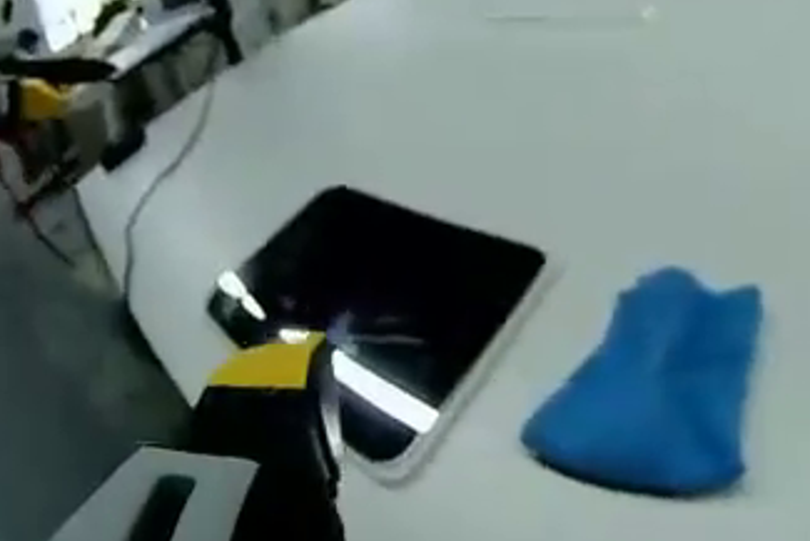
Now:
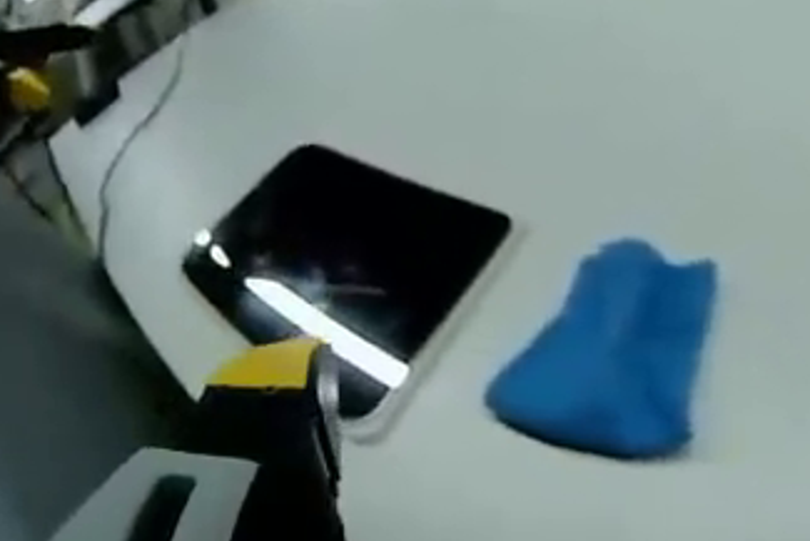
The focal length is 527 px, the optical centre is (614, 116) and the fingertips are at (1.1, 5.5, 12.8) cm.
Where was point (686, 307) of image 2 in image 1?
[730, 336]
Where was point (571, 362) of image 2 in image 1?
[613, 398]
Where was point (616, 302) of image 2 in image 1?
[658, 334]
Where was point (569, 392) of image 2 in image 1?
[611, 429]
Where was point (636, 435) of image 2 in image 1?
[684, 470]
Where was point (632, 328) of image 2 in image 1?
[675, 360]
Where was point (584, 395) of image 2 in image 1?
[627, 431]
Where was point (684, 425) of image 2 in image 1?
[735, 458]
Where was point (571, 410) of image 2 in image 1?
[614, 447]
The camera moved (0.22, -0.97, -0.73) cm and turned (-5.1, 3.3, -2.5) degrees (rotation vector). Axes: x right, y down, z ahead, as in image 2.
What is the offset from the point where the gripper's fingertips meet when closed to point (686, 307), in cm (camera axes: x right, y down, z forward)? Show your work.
Match in image 1: (730, 336)
Lens distortion: too large to triangulate
Depth ≈ 24.2 cm
Right of the camera ≈ 3.5 cm
Down from the camera ≈ 9.3 cm
Offset = (right, down, depth) - fingertips = (3.5, 9.3, 24.2) - (1.1, 5.5, 12.8) = (2.4, 3.8, 11.4) cm
If I closed now, would that point be between the fingertips? no
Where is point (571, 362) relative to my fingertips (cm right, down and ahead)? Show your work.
Match in image 1: (613, 398)
Lens distortion: too large to triangulate
Depth ≈ 21.4 cm
Right of the camera ≈ -1.9 cm
Down from the camera ≈ 10.9 cm
Offset = (right, down, depth) - fingertips = (-1.9, 10.9, 21.4) - (1.1, 5.5, 12.8) = (-3.0, 5.4, 8.6) cm
If I closed now, would that point be between the fingertips? no
